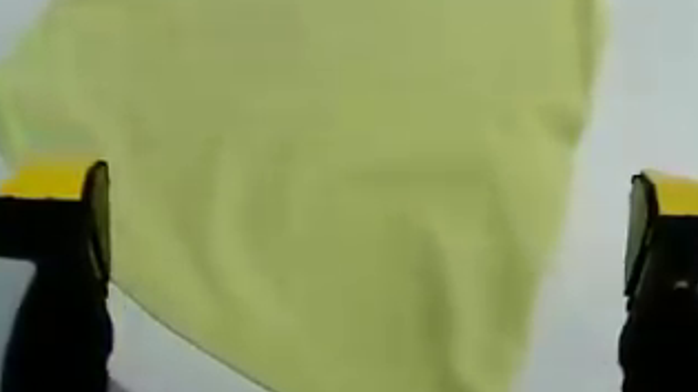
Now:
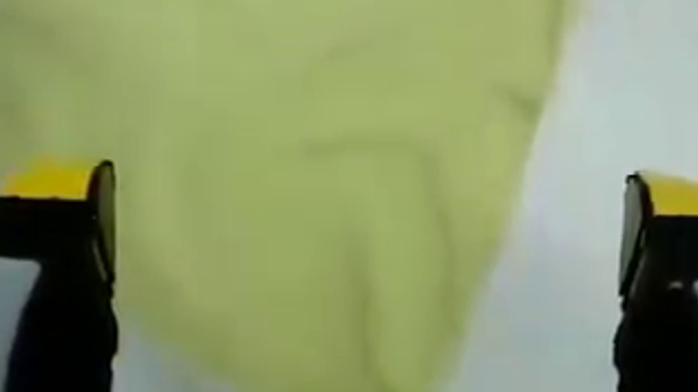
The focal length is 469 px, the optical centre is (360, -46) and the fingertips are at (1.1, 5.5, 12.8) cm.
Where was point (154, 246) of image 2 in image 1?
[218, 270]
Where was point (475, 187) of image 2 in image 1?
[521, 206]
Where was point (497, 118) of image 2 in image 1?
[537, 143]
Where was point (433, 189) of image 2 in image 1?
[483, 210]
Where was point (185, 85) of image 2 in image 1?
[242, 119]
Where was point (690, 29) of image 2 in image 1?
out of view
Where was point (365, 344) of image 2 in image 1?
[438, 354]
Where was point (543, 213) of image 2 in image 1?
[588, 229]
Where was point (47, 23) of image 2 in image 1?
[96, 63]
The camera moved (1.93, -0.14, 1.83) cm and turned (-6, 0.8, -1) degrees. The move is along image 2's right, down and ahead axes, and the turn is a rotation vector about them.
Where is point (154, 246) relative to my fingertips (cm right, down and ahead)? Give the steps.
In image 1: (218, 270)
Lens distortion: too large to triangulate
Estimated depth ≈ 14.7 cm
Right of the camera ≈ -8.2 cm
Down from the camera ≈ 11.7 cm
Offset = (right, down, depth) − fingertips = (-8.2, 11.7, 14.7) − (1.1, 5.5, 12.8) = (-9.3, 6.2, 1.9) cm
Between the fingers? no
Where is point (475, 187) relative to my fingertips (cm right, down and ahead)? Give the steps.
In image 1: (521, 206)
Lens distortion: too large to triangulate
Estimated depth ≈ 14.9 cm
Right of the camera ≈ 4.1 cm
Down from the camera ≈ 8.3 cm
Offset = (right, down, depth) − fingertips = (4.1, 8.3, 14.9) − (1.1, 5.5, 12.8) = (3.0, 2.8, 2.1) cm
Between the fingers? no
